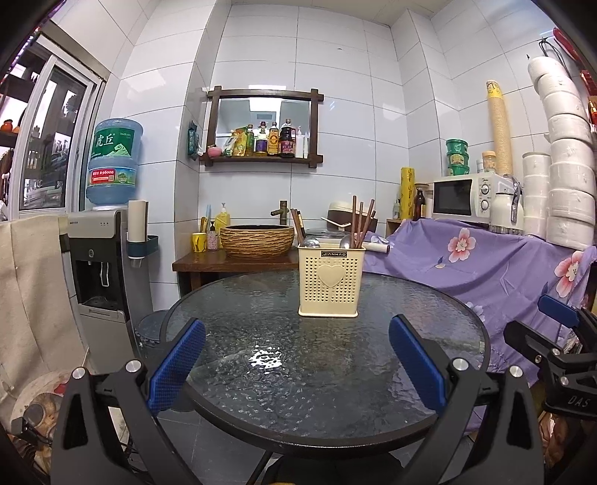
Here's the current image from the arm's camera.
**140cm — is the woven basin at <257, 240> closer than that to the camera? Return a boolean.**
True

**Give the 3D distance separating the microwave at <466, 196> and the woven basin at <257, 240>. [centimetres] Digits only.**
106.2

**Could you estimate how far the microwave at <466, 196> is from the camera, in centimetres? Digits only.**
89.4

